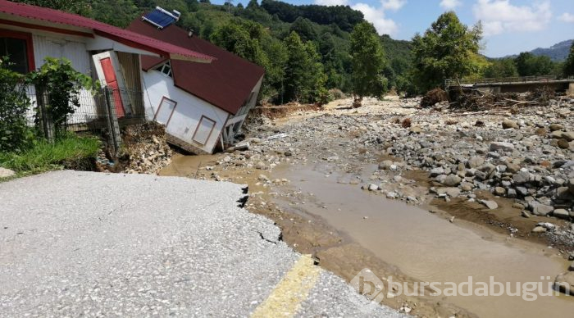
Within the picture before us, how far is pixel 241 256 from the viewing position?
473 cm

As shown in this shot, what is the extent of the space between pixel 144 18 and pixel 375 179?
14273mm

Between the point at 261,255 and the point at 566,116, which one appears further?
the point at 566,116

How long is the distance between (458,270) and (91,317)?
581cm

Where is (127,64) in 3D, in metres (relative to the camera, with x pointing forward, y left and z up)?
(13.17, 5.26, 3.12)

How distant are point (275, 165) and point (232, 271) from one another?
1094 centimetres

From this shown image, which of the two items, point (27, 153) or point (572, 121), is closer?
point (27, 153)

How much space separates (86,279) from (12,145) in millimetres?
5307

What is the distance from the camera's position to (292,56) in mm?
41250

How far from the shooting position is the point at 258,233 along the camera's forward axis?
550cm

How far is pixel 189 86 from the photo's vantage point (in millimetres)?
16344

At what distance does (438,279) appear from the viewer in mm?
6445

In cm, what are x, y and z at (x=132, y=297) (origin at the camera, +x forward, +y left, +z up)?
(365, 141, -127)

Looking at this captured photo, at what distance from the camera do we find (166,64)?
1612 centimetres

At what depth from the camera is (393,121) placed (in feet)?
87.1

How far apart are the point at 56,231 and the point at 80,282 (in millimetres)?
1504

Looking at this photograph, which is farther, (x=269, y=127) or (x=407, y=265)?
(x=269, y=127)

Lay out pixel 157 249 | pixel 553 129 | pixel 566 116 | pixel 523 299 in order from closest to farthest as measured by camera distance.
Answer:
pixel 157 249
pixel 523 299
pixel 553 129
pixel 566 116

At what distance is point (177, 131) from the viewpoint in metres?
16.2

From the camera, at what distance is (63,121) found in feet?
28.5

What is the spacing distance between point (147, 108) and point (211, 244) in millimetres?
11930

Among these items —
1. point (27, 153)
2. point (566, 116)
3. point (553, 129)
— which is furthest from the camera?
point (566, 116)

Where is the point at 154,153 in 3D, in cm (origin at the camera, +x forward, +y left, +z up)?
(1376, 456, 18)
